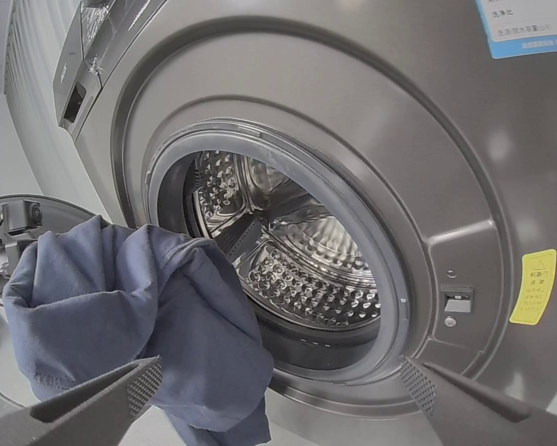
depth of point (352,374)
about 24.6 cm
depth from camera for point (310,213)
about 55.4 cm
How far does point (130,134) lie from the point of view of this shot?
about 25.9 cm
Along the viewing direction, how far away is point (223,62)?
about 15.4 cm
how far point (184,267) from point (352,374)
about 20.6 cm
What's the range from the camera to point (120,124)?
about 25.4 cm
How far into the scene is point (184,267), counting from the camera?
about 21.9 cm
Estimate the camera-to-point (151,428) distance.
about 58.7 cm
